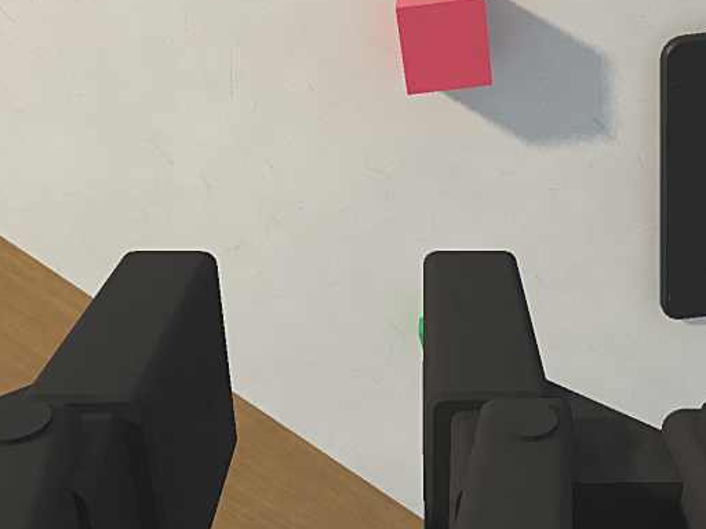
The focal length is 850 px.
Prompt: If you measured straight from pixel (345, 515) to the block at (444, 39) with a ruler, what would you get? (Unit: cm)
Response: approx. 135.4 cm

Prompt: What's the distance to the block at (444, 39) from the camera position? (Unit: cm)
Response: approx. 36.9 cm

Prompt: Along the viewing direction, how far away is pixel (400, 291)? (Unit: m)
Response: approx. 0.471 m

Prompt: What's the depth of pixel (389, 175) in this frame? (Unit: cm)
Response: approx. 44.1 cm

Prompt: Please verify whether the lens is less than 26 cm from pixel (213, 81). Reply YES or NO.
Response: NO

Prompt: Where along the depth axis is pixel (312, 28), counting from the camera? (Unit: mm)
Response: approx. 410 mm

